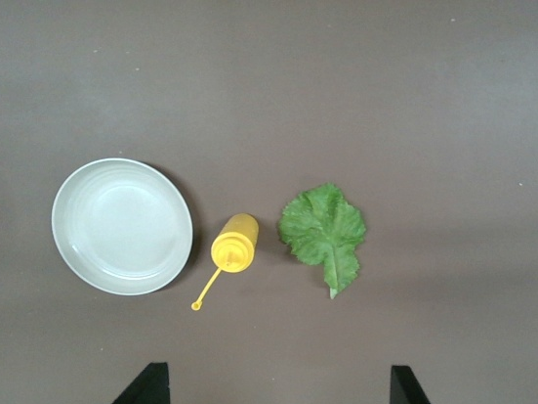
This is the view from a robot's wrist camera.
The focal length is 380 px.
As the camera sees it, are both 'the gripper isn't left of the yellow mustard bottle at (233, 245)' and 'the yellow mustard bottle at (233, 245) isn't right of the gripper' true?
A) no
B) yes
B
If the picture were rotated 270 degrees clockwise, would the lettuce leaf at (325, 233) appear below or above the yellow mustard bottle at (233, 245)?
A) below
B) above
B
